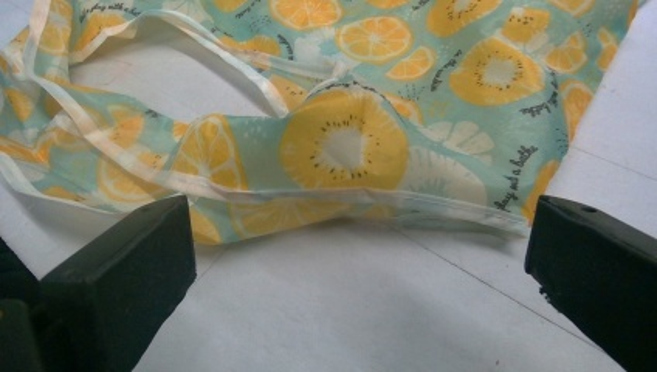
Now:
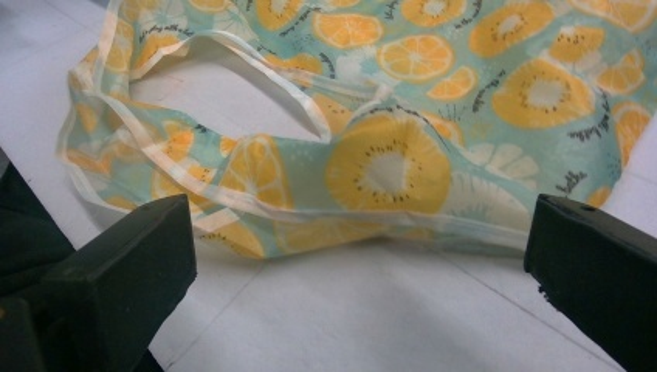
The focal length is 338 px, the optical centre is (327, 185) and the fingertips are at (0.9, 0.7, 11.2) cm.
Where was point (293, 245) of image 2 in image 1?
[251, 229]
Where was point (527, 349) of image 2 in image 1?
[486, 319]
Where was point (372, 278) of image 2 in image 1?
[334, 259]
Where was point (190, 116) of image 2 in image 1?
[140, 100]
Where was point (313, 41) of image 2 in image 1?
[270, 22]
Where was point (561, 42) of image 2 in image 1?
[512, 22]
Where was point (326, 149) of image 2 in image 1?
[279, 124]
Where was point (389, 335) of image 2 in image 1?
[353, 315]
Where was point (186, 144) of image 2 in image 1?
[136, 130]
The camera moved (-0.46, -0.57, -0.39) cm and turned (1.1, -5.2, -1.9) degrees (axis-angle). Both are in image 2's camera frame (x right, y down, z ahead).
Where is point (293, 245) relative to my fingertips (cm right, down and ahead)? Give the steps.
Same point in image 1: (251, 229)
Lens distortion: small
With the camera's turn undone = (251, 229) rotated by (-1.1, 5.2, 1.9) degrees = (281, 233)
Parallax in x = 281 - 293 = -12 px
Pixels from centre = 281 - 327 = -46 px
Depth = (focal length · move right - pixels from centre · move ahead) / parallax = (338 · (-0.46) - (-46) · (-0.39)) / (-12) = (-155.48 - 17.94) / (-12) = -173.42 / (-12) = 14.5 cm
Right of the camera = (x - centre x) · depth / focal length = (293 - 327) · 14.5 / 338 = -1.5 cm
Down from the camera = (y - centre y) · depth / focal length = (245 - 185) · 14.5 / 338 = 2.6 cm
Offset = (right, down, depth) - fingertips = (-1.5, 2.6, 14.5) - (0.9, 0.7, 11.2) = (-2.4, 1.9, 3.3) cm
Would the fingertips close on that exact spot? no
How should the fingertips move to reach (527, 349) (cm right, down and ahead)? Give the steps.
Same point in image 1: (486, 319)
Lens distortion: small
With the camera's turn undone = (486, 319) rotated by (-1.1, 5.2, 1.9) degrees = (522, 339)
Parallax in y = 339 - 349 = -10 px
Pixels from centre = 339 - 185 = 154 px
Depth = (focal length · move down - pixels from centre · move ahead) / parallax = (338 · (-0.57) - 154 · (-0.39)) / (-10) = (-192.66 - (-60.06)) / (-10) = -132.6 / (-10) = 13.3 cm
Right of the camera = (x - centre x) · depth / focal length = (527 - 327) · 13.3 / 338 = 7.9 cm
Down from the camera = (y - centre y) · depth / focal length = (349 - 185) · 13.3 / 338 = 6.5 cm
Offset = (right, down, depth) - fingertips = (7.9, 6.5, 13.3) - (0.9, 0.7, 11.2) = (7.0, 5.8, 2.1) cm
Would the fingertips close on that exact spot? no
